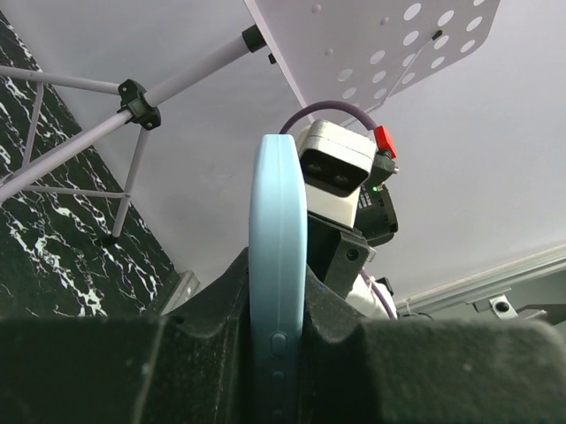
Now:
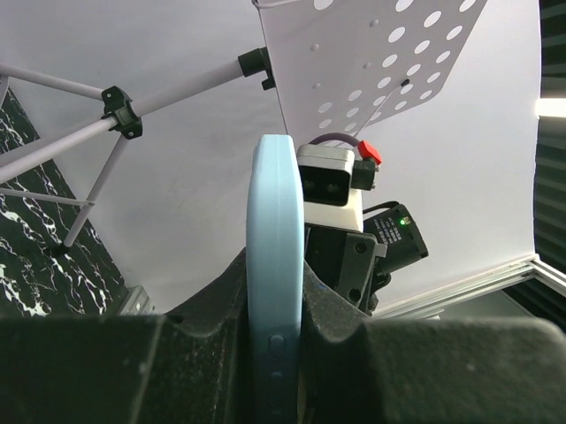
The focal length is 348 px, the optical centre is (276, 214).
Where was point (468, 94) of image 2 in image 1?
[529, 39]
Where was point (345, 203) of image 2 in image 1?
moved
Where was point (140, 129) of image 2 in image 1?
[157, 119]
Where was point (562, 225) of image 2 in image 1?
out of view
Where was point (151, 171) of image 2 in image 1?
[189, 160]
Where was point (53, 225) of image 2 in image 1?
[103, 218]
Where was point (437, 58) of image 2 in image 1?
[473, 2]
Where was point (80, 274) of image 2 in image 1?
[131, 262]
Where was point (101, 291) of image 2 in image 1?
[151, 277]
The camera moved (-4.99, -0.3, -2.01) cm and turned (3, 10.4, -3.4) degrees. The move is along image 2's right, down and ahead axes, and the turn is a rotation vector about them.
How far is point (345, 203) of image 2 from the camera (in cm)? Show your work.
Same point in image 1: it moved, so can't triangulate
Depth ≈ 25.8 cm
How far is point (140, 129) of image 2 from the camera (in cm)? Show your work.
Same point in image 1: (157, 119)
Lens distortion: small
Without the rotation = (157, 119) rotated by (-3, -10.4, 3.4) degrees = (89, 122)
Parallax in x = 89 - 140 = -51 px
Pixels from centre = 89 - 276 = -187 px
Depth = (focal length · move right - pixels from centre · move ahead) / parallax = (348 · (-4.99) - (-187) · (-2.01)) / (-51) = (-1736.52 - 375.87) / (-51) = -2112.39 / (-51) = 41.4 cm
